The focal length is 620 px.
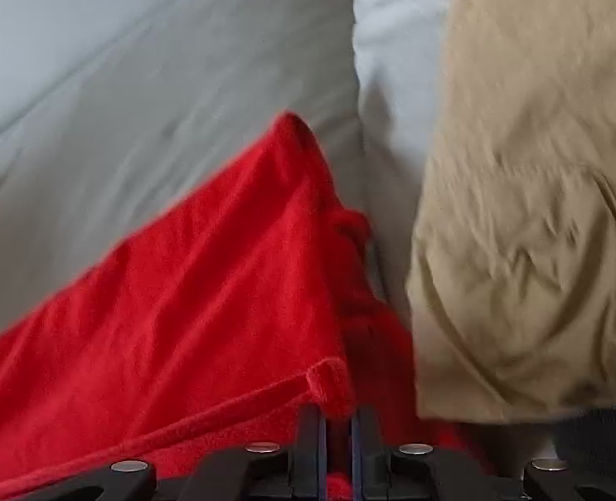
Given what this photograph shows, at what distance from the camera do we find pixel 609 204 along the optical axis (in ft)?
0.44

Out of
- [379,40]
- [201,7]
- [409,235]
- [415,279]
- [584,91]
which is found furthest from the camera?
[201,7]

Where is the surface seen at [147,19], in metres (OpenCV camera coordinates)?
(-0.176, -0.250, 0.623)

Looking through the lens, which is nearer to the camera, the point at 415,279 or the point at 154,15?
the point at 415,279

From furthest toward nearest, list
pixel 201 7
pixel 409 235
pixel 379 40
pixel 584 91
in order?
1. pixel 201 7
2. pixel 379 40
3. pixel 409 235
4. pixel 584 91

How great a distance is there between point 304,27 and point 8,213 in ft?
1.09

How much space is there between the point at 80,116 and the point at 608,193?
20.43 inches

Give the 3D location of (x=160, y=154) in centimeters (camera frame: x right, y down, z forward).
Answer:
(-10.7, -7.0, 43.7)

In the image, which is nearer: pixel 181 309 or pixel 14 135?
pixel 181 309

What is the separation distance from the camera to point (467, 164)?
0.18 m

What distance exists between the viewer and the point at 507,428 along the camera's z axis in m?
0.18

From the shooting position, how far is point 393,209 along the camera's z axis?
28.4 cm

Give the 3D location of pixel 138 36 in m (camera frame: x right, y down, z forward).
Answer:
(-0.169, -0.210, 0.570)

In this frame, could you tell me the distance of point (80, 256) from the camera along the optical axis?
1.412 ft

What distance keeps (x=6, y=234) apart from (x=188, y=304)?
333 mm

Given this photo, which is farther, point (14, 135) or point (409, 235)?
point (14, 135)

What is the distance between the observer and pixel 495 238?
16.6 centimetres

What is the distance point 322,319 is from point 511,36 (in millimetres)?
121

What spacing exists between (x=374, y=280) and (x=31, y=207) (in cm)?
38.1

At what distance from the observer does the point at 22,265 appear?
48.4 centimetres

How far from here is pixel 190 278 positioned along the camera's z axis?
29.8 cm

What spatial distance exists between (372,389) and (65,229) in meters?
0.35

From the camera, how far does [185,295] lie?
0.29 meters
